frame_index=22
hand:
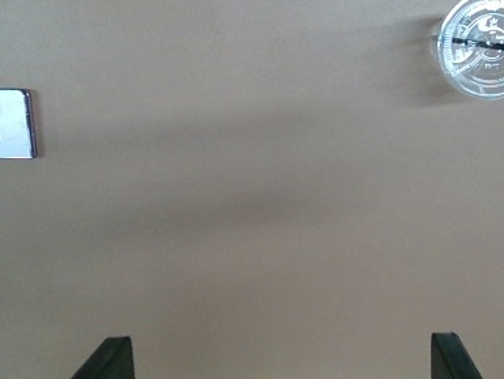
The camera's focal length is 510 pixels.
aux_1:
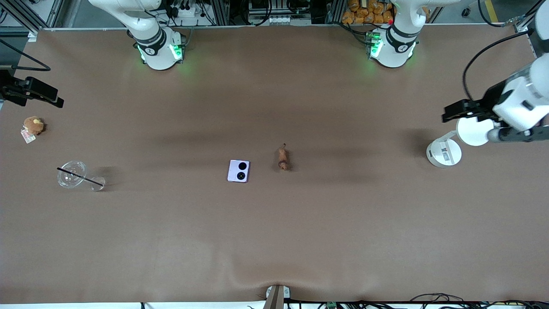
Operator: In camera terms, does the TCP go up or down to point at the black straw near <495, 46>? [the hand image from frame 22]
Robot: Up, in the image.
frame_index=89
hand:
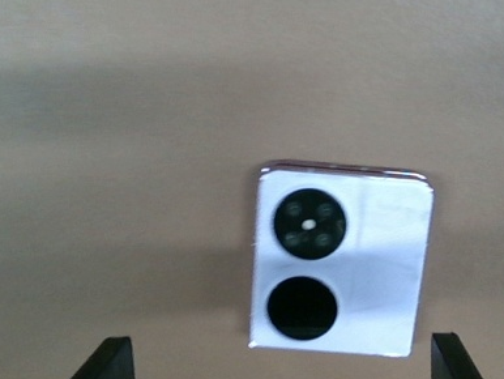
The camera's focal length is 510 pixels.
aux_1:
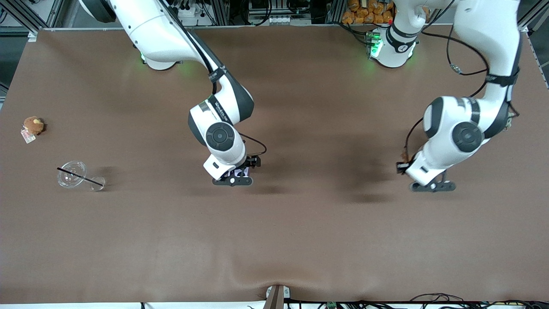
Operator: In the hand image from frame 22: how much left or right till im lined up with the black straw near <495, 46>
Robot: I'd say 17.1 centimeters right.
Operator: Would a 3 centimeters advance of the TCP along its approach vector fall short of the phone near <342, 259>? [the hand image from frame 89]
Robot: yes
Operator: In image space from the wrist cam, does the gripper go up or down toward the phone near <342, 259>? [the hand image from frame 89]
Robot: The answer is up.
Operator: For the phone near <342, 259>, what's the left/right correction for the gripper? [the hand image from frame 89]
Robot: About 2.2 centimeters right.
